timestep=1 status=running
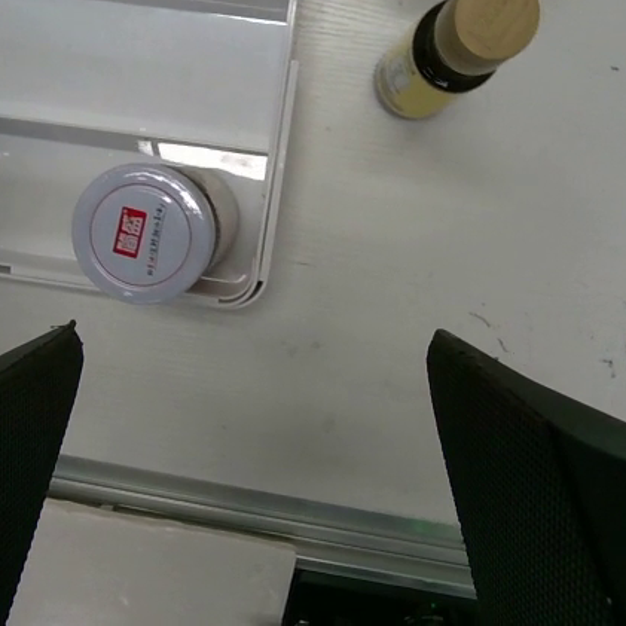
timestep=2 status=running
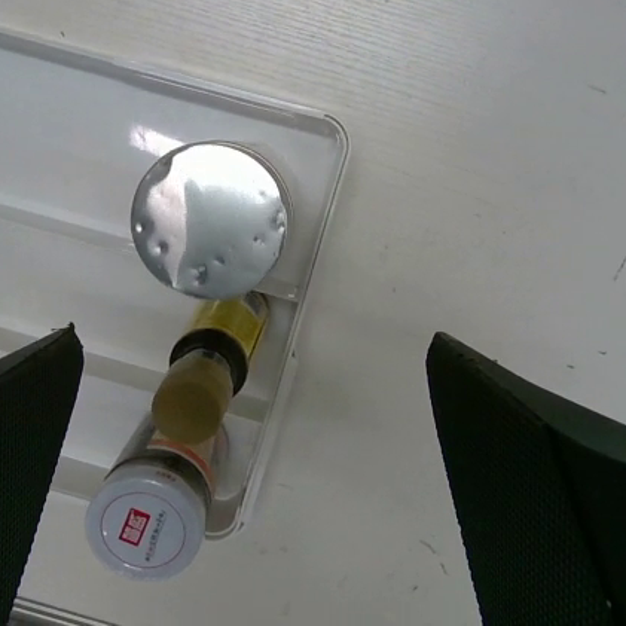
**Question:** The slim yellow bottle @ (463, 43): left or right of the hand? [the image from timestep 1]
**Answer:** Right.

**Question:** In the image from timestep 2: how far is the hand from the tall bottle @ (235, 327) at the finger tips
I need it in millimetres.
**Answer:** 135 mm.

